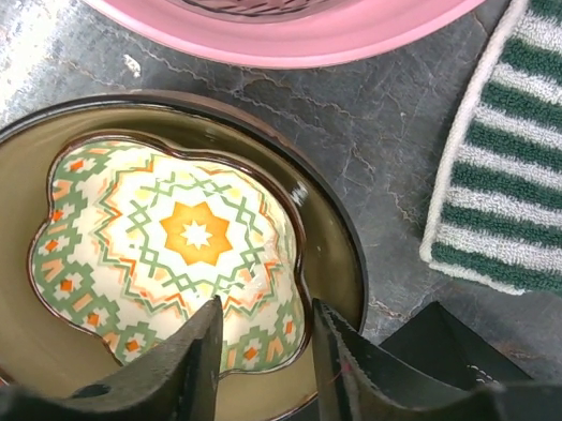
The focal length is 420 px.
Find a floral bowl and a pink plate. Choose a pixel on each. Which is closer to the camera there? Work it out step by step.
Floral bowl: at (157, 228), depth ≈ 15.8 cm
Pink plate: at (368, 26), depth ≈ 12.7 cm
Depths: 12.7 < 15.8
Closer to the camera: pink plate
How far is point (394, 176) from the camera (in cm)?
17.9
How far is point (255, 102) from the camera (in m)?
0.161
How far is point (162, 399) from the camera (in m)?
0.068
